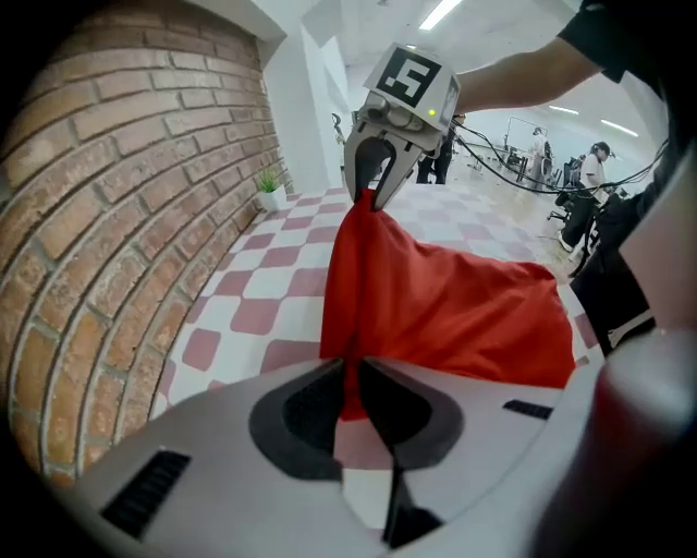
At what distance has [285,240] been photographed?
1.202ft

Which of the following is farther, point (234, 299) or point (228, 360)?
point (234, 299)

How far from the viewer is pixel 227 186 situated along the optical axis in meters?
0.351

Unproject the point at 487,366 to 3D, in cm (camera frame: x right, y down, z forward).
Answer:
(16.3, 10.5, 14.6)

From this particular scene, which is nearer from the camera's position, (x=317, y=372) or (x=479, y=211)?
(x=317, y=372)

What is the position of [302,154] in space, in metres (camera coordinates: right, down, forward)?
(-0.220, -0.578, 0.644)

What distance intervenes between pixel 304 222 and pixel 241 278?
0.211m

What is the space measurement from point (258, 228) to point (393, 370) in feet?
1.603

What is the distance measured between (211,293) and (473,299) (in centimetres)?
46.5

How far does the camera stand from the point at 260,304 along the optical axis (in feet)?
0.828

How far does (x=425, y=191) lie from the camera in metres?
0.486

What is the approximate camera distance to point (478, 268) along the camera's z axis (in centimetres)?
21.5

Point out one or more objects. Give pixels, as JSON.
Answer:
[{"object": "brick wall", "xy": [120, 218]}]

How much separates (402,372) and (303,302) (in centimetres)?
19.6

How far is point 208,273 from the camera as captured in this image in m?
0.311

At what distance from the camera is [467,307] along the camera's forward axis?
7.67 inches

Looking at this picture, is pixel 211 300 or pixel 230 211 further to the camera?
pixel 230 211

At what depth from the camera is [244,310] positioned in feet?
0.814
